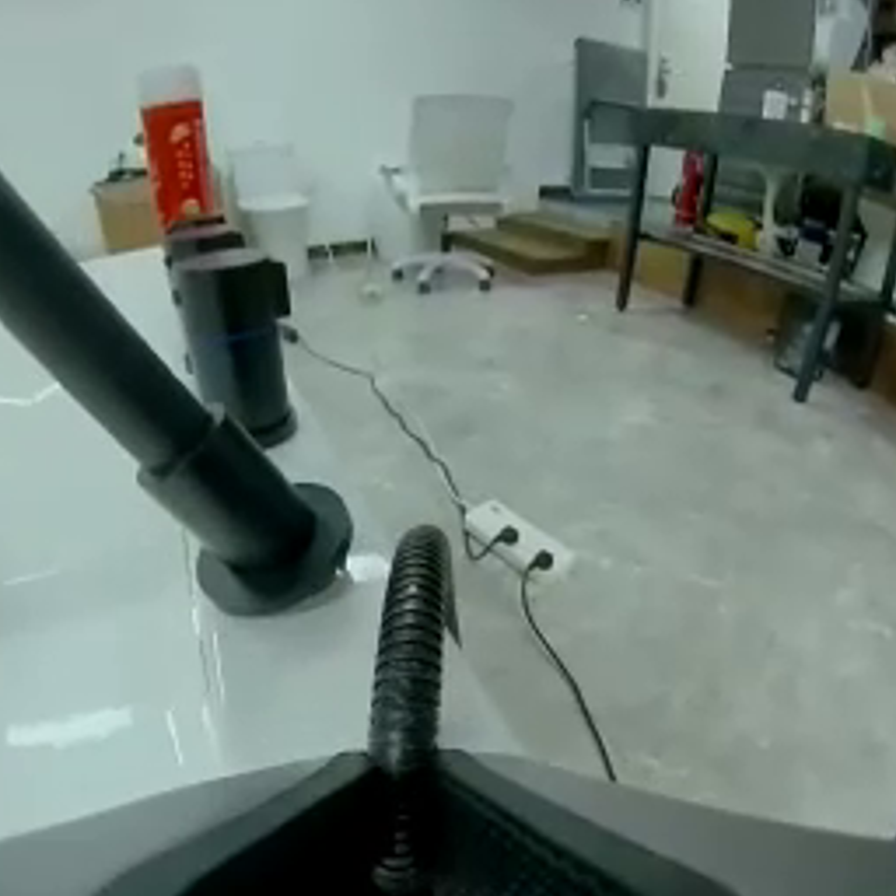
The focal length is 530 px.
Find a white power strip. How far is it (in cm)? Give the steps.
Position in the image: (484, 519)
Edges: (468, 514), (562, 574)
Size in the image = √((562 - 468)² + (574 - 514)²) = 112 px
Actual size ≈ 22.3 cm
Distance from the camera = focal length · actual size / size in the image = 530 · 22.3 / 112 = 105.5 cm
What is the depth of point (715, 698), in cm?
73.4
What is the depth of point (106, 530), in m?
0.784
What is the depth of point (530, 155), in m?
3.313
